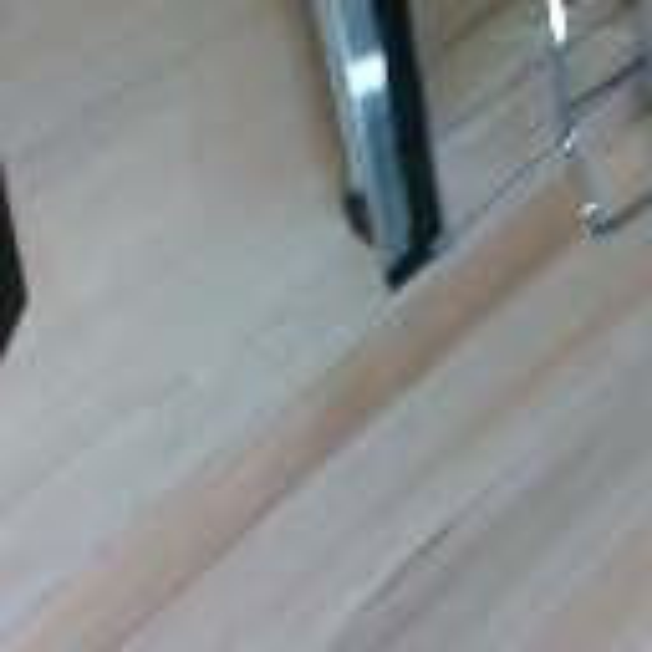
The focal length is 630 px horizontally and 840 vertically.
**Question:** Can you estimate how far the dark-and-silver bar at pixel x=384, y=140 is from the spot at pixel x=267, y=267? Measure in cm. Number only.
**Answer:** 6.6

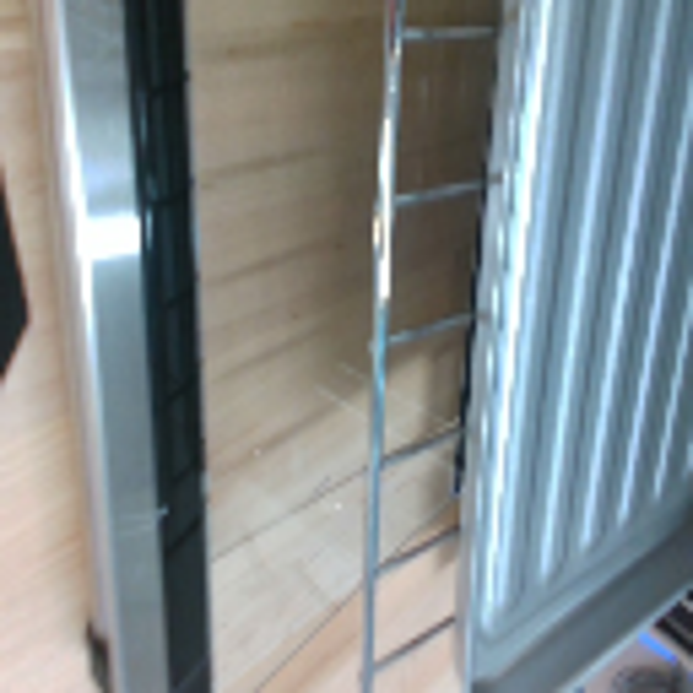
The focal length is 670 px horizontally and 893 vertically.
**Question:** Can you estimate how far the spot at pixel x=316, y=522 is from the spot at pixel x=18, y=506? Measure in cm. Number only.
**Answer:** 11.4

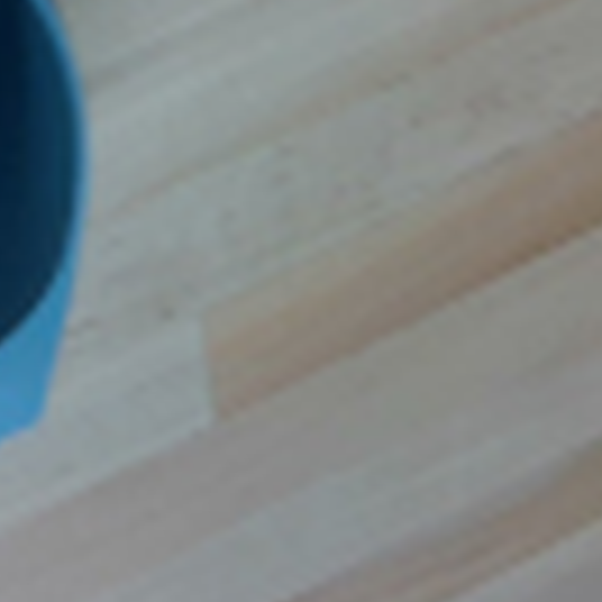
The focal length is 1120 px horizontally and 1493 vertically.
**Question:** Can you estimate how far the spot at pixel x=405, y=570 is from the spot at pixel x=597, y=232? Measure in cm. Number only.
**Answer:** 12.2

